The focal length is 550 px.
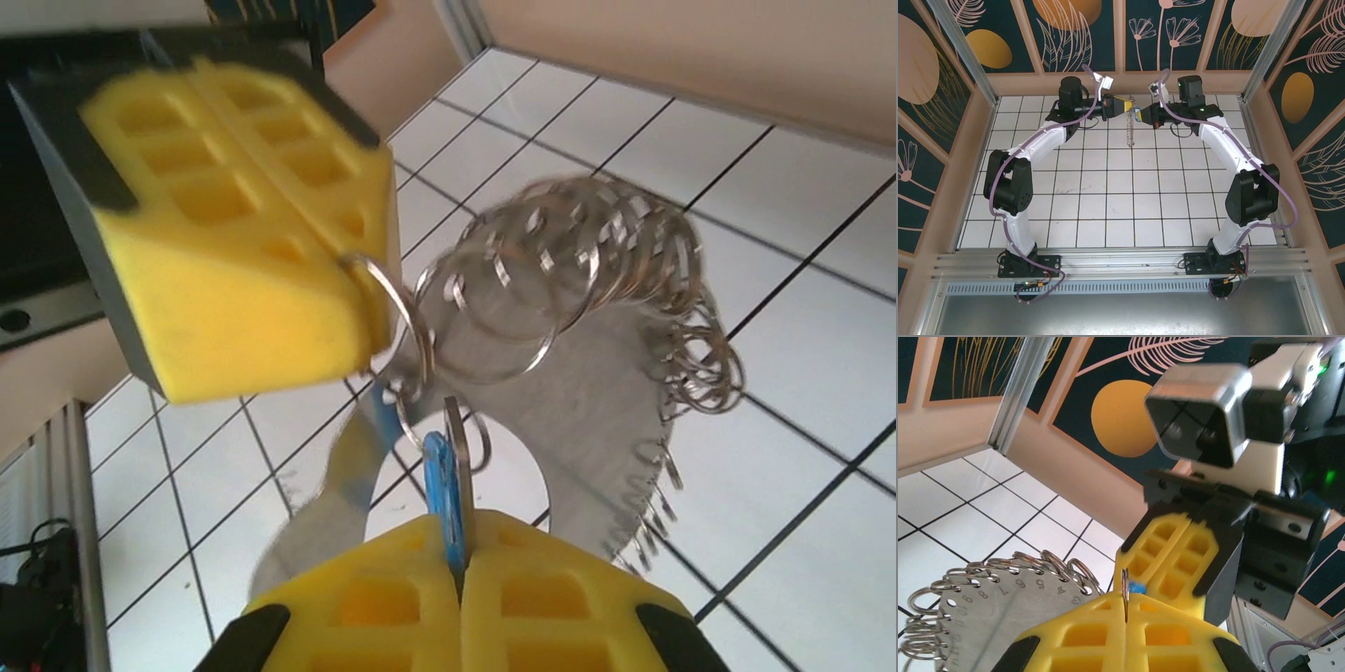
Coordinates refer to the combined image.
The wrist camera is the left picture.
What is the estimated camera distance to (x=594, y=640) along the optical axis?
5.7cm

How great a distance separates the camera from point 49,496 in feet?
2.06

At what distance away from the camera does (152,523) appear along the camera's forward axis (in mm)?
527

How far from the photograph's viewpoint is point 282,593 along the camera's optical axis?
0.07m

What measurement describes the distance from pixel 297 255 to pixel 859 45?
45.2 centimetres

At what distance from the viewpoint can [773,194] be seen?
40.5cm

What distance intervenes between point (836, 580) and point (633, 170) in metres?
0.34

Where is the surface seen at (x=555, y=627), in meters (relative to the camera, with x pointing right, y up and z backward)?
(0.012, -0.031, -0.059)

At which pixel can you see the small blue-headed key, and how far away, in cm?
(439, 487), 8.0 cm

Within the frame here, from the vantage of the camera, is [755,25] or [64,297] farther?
[755,25]

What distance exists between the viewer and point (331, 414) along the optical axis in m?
0.49

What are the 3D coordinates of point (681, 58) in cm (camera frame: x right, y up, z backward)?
(21.1, 25.4, -49.2)

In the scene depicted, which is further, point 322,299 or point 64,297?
point 64,297

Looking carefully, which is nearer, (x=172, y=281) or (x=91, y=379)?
(x=172, y=281)

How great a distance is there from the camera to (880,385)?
1.013ft

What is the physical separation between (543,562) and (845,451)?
308 mm

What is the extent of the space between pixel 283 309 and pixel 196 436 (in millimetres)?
550

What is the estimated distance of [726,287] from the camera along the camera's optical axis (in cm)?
38.3

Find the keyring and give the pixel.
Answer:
(594, 266)
